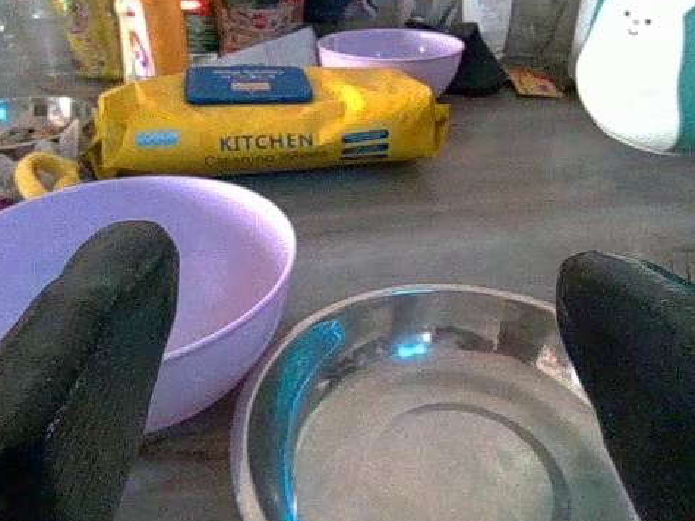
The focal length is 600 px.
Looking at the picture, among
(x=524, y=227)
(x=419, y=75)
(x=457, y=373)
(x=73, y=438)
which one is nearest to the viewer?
(x=73, y=438)

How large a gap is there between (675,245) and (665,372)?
11.92 inches

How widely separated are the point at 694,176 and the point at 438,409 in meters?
0.32

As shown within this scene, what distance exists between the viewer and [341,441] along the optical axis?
7.96 inches

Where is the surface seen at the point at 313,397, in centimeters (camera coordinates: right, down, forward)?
(-1.2, 4.8, 21.6)

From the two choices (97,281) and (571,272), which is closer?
(97,281)

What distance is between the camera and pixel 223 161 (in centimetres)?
39.0

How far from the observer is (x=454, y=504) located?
7.36 inches

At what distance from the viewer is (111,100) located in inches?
15.29

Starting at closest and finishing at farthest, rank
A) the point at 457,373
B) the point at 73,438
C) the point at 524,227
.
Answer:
the point at 73,438 < the point at 457,373 < the point at 524,227

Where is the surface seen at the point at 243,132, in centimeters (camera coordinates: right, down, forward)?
(-6.9, -8.5, 38.9)

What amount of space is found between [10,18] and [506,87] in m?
0.53

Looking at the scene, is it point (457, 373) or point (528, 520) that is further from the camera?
point (457, 373)

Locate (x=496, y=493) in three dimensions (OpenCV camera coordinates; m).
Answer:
(0.046, 0.072, 0.190)

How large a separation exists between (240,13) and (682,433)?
1.835 feet

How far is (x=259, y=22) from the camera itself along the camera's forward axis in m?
0.56

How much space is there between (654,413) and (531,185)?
1.161 feet

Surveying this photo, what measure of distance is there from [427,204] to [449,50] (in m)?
0.26

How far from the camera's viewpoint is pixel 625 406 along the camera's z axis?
83 millimetres

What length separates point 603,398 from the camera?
0.09 m

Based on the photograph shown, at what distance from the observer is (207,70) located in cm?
43.7

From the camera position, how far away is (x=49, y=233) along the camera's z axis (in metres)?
0.25

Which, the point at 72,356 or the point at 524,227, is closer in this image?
the point at 72,356
